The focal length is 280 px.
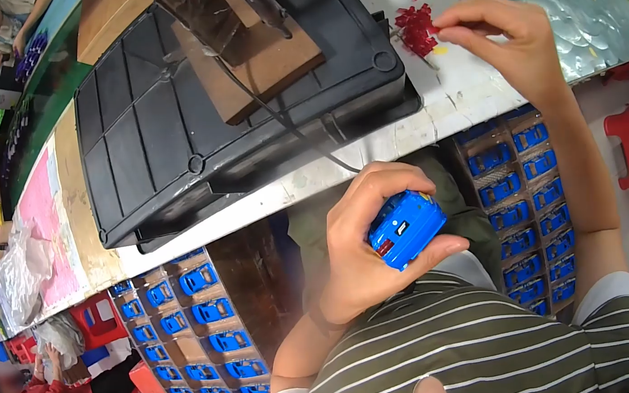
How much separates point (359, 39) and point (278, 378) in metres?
0.40

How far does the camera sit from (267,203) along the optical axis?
33.1cm

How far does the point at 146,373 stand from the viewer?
0.91 metres

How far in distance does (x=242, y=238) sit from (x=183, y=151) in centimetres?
42.2

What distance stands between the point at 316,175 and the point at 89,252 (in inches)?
20.66

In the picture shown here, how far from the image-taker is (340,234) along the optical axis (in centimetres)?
17.8

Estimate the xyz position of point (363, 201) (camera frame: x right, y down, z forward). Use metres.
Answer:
(0.030, 0.003, 0.169)

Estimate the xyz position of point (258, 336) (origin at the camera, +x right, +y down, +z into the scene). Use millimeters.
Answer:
(-123, 301, 536)

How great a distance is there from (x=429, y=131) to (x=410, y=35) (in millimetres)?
121

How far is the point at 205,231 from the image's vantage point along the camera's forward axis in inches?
14.23

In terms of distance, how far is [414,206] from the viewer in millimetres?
155

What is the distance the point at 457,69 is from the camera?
266mm

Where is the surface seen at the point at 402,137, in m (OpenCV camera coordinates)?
(0.097, -0.065, 0.289)

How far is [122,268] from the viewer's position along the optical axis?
41.1 centimetres

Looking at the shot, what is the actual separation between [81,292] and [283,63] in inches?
27.84

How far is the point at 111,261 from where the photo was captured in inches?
16.55

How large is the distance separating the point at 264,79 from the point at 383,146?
14.9cm

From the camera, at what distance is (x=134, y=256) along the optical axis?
1.326ft
